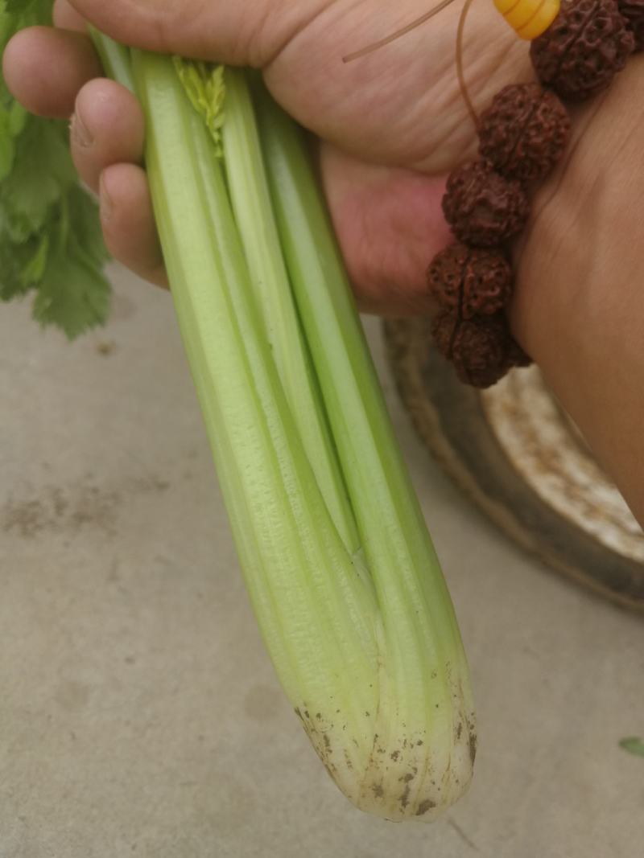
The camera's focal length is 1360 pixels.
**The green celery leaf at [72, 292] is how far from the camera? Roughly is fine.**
44 cm.

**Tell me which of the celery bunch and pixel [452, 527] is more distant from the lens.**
Pixel [452, 527].

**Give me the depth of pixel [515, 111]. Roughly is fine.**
37 cm.

